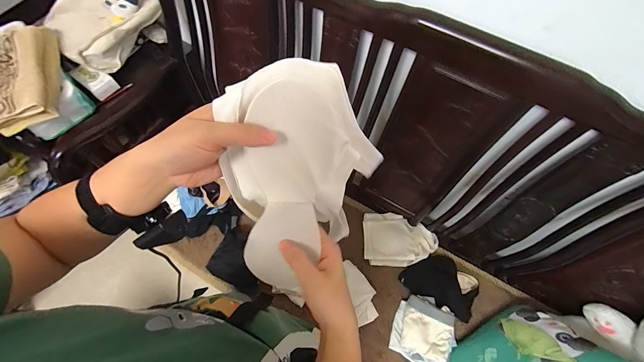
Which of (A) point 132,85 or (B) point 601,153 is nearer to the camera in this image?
(B) point 601,153

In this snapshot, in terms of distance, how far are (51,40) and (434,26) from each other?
1135 millimetres

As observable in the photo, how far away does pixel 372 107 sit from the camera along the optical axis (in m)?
0.753

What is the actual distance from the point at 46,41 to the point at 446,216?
4.495 feet

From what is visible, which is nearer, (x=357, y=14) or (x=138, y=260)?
(x=357, y=14)

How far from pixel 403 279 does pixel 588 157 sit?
599 mm

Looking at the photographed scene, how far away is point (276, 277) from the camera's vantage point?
0.352 meters

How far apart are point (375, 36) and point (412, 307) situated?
2.508 feet

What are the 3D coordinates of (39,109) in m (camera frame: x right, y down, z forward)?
(-0.791, -0.201, 0.807)

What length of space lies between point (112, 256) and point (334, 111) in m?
1.005

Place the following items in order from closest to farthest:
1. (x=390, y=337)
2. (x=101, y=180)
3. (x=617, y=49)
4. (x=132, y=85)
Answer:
(x=101, y=180) < (x=617, y=49) < (x=390, y=337) < (x=132, y=85)

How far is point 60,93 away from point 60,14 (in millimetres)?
366

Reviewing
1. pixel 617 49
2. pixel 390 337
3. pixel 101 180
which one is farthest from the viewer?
pixel 390 337

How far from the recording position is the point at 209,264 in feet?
3.040

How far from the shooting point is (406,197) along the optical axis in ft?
3.059

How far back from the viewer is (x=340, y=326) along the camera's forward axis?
30.4 centimetres

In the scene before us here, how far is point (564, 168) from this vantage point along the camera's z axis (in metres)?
0.610

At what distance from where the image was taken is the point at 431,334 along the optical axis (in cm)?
85.5

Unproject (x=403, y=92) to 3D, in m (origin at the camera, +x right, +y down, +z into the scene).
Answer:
(0.190, -0.207, 0.673)

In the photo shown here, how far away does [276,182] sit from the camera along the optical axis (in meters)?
0.306

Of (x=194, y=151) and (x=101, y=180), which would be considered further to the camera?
(x=101, y=180)

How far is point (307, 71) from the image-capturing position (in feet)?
0.852

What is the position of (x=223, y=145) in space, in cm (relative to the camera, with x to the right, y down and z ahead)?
(-8.3, -3.0, 24.3)
